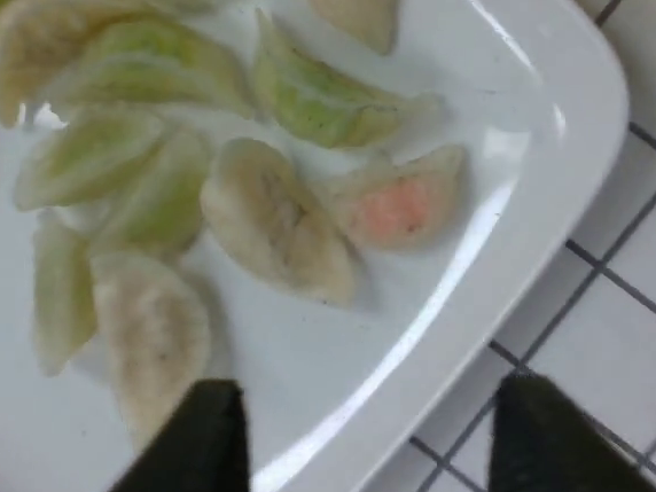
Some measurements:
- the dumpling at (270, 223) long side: 5.7 centimeters
